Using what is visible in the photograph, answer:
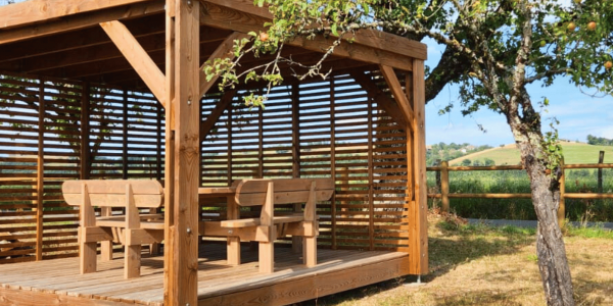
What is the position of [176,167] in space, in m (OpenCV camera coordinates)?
(-0.99, 0.11, 5.34)

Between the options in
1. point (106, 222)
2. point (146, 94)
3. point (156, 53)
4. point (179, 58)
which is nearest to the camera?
point (179, 58)

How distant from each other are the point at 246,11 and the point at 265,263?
2.49 metres

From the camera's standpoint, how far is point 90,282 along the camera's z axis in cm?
647

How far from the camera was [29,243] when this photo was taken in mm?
8570

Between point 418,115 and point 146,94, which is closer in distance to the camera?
point 418,115

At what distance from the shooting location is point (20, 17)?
6.64m

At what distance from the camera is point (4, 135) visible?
8414 millimetres

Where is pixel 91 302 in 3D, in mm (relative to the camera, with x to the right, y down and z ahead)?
(-1751, 1218, 5730)

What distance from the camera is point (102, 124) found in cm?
963

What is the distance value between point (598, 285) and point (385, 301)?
2.90 metres

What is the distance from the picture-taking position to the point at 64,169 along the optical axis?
9070 millimetres

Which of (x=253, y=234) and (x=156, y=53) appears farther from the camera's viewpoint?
(x=156, y=53)

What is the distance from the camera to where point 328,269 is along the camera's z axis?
7.37m

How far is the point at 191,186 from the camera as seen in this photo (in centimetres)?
539

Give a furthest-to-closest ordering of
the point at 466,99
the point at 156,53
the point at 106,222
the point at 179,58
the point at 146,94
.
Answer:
the point at 466,99, the point at 146,94, the point at 156,53, the point at 106,222, the point at 179,58

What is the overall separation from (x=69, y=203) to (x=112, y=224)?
2.67 ft

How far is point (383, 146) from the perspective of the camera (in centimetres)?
957

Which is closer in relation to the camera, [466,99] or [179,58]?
[179,58]

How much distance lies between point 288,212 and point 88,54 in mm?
2991

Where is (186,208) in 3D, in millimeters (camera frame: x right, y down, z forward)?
(-915, 424, 5363)

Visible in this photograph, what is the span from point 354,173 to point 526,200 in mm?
7699

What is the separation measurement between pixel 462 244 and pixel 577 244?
6.27 ft
